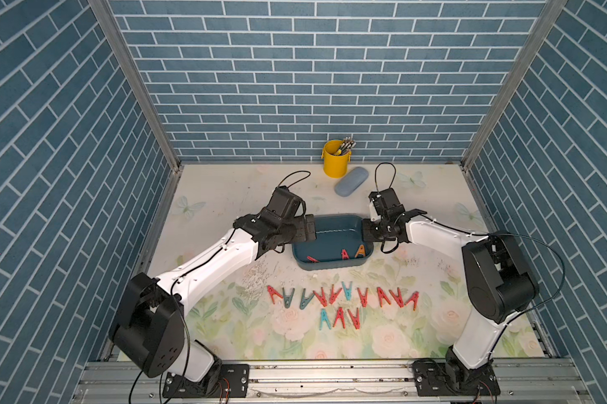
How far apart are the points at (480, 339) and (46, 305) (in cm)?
88.6
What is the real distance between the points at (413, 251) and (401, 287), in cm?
13.4
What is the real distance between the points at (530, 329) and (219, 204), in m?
1.023
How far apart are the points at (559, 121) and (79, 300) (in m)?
1.312
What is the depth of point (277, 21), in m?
0.851
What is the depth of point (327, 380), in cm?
76.6
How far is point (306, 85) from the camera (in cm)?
100.4
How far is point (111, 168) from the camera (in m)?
0.872
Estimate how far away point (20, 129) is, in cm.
59.6
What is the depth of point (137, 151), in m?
1.013
